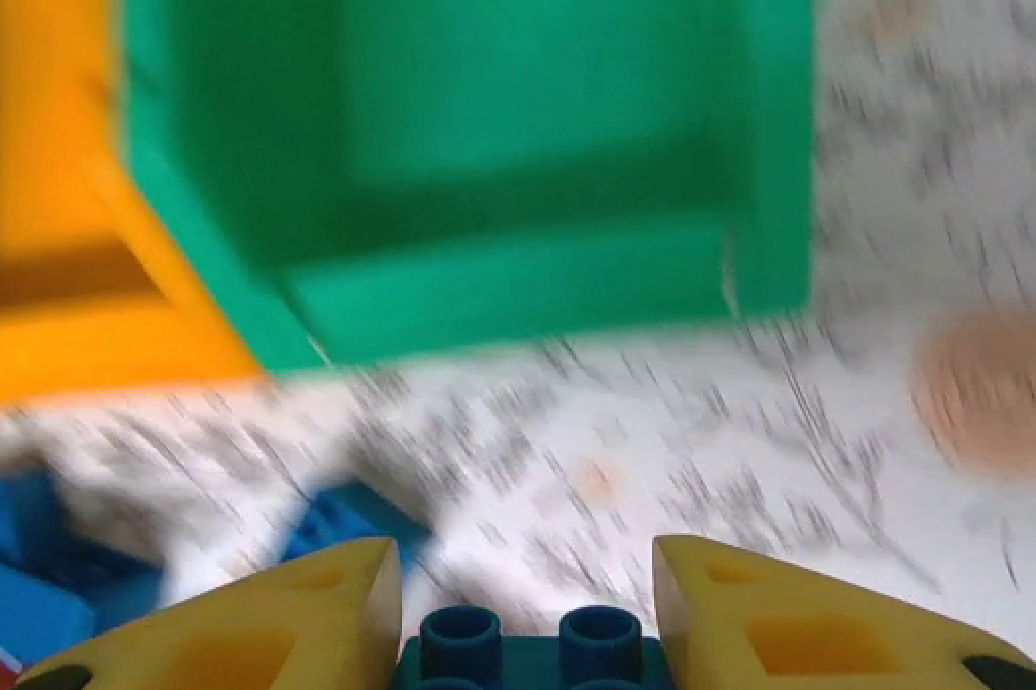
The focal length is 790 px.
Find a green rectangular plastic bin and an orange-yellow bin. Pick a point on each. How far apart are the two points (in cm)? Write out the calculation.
Green rectangular plastic bin: pixel (469, 45), depth ≈ 21.2 cm
Orange-yellow bin: pixel (25, 277), depth ≈ 23.9 cm
Difference across the image ≈ 15.1 cm
Depth difference = 23.9 - 21.2 = 2.7 cm
Straight-line distance = √(difference across the image² + depth difference²) = √(15.1² + 2.7²) = 15.3 cm
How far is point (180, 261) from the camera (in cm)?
15.9
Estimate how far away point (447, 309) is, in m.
0.167
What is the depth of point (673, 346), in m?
0.193
